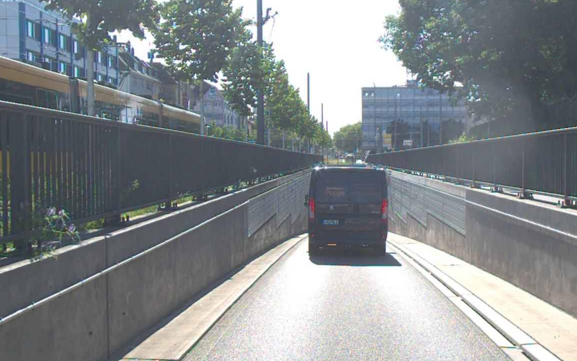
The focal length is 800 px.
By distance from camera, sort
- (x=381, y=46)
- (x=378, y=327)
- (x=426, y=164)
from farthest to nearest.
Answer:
1. (x=381, y=46)
2. (x=426, y=164)
3. (x=378, y=327)

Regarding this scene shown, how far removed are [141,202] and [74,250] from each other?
9.97ft

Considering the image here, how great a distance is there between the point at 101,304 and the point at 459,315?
461 centimetres

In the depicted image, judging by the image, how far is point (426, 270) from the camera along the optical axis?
1619cm

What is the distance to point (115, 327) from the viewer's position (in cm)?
728

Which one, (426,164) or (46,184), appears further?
(426,164)

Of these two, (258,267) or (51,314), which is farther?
(258,267)

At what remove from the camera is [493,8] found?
1710 inches

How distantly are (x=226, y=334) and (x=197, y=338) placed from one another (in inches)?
21.8

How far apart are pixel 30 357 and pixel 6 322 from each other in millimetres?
497

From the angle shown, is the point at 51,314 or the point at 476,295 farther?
the point at 476,295

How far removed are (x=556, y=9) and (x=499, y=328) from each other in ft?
122

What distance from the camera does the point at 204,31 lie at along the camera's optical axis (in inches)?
869

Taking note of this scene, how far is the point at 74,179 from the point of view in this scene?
6869 millimetres

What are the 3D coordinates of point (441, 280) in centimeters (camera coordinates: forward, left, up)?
(1421, -274, -170)

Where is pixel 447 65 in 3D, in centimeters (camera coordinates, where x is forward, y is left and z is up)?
(5972, -1193, 826)

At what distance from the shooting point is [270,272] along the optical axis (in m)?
15.2

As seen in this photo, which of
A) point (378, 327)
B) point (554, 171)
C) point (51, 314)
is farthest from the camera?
point (554, 171)

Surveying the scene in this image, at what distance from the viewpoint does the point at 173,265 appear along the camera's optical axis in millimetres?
9798

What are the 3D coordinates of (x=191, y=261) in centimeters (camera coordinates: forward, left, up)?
(1097, 130, -104)

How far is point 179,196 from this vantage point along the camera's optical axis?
1082cm

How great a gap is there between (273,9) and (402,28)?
21.2 metres

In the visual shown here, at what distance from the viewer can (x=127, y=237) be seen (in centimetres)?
774
